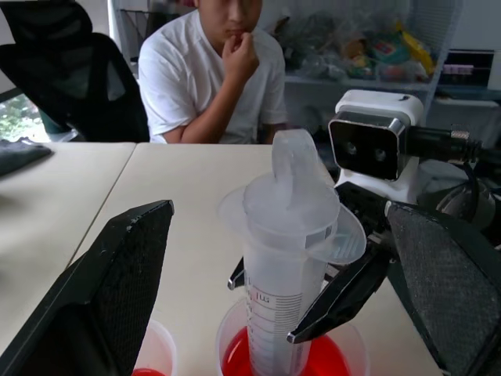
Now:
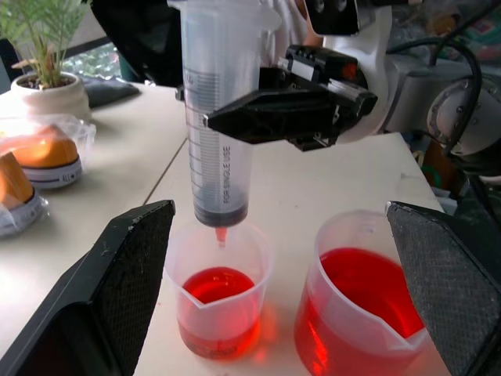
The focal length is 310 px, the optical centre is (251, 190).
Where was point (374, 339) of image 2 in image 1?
out of view
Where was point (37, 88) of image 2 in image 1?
out of view
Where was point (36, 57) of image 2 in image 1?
out of view
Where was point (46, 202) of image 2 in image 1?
out of view
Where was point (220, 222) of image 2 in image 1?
hidden
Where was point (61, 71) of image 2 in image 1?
out of view
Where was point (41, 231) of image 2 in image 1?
out of view
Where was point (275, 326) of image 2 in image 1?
out of view
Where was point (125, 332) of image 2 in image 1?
on the gripper
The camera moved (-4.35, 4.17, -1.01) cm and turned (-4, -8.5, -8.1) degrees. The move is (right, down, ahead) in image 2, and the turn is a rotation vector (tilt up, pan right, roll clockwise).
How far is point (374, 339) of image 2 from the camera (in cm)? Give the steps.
Match in image 1: out of view, so can't triangulate
Depth ≈ 17.0 cm
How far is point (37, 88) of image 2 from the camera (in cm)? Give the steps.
Match in image 1: out of view, so can't triangulate
Depth ≈ 44.2 cm
